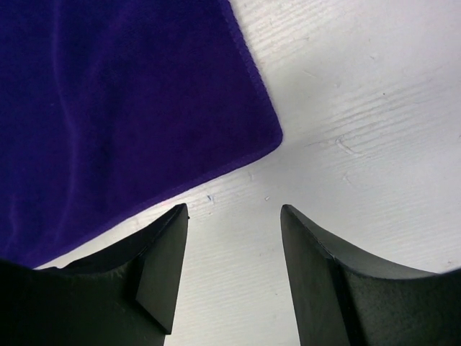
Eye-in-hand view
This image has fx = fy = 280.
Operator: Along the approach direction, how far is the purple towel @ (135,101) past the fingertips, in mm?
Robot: 80
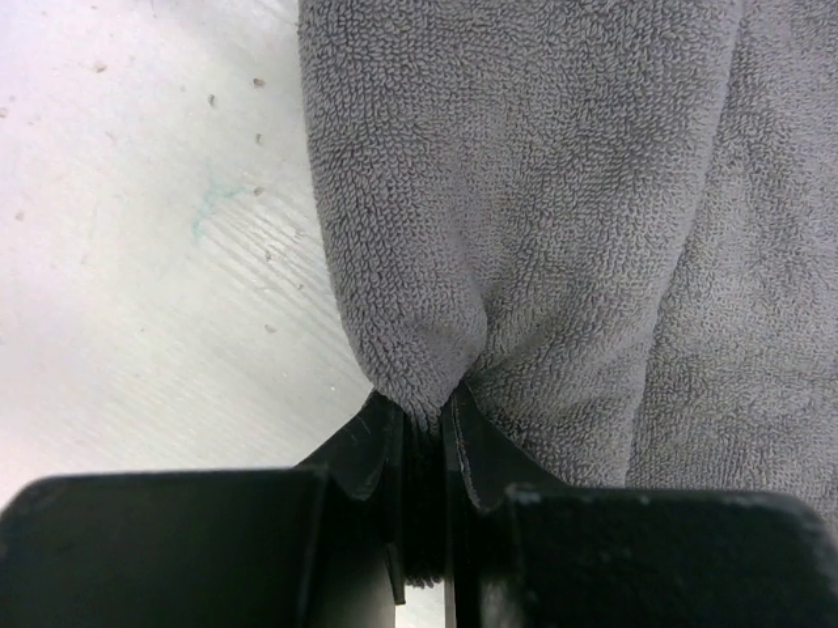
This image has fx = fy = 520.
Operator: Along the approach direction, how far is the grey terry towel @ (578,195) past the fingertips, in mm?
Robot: 25
